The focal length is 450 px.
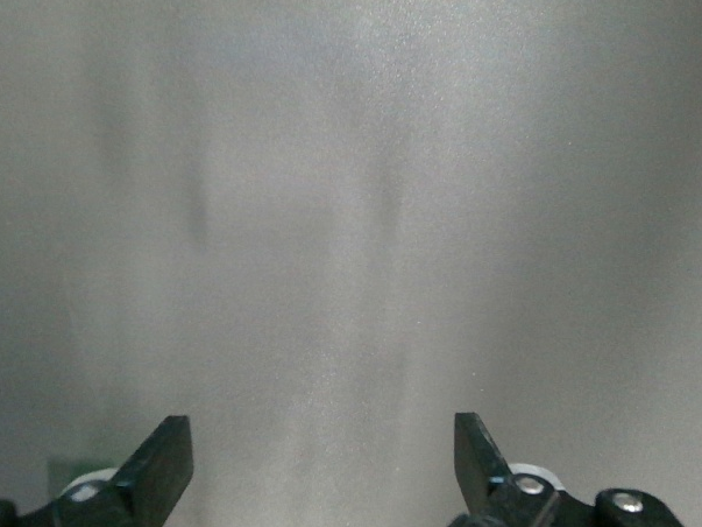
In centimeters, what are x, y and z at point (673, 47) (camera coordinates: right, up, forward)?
(15.8, 10.6, 22.2)

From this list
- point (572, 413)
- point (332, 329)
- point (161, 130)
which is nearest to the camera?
point (161, 130)

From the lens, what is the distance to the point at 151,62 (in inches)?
8.25

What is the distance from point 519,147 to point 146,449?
0.682 feet

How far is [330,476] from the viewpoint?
0.870 feet

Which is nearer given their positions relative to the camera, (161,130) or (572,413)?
(161,130)

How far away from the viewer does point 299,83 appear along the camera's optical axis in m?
0.215

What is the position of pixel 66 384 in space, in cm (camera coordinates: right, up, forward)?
(-15.5, -6.6, 24.3)

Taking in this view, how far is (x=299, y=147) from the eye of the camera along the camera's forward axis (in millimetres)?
222

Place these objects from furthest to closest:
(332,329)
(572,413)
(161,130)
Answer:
(572,413) → (332,329) → (161,130)

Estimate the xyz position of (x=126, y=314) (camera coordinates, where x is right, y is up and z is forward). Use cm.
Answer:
(-11.8, -2.7, 23.6)

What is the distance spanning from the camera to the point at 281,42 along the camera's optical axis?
21.1cm

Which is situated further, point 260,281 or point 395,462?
point 395,462

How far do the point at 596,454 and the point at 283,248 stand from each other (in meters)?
0.228

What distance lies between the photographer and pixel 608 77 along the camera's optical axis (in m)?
0.223

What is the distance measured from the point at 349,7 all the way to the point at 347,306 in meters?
0.145

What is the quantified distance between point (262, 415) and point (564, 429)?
180 mm

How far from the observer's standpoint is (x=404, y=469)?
26.7cm

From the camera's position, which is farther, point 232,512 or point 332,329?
point 232,512

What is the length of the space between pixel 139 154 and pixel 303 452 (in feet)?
0.605

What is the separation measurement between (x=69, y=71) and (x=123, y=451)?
0.201m

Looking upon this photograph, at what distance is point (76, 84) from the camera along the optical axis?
21.0 cm

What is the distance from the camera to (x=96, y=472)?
0.248 meters
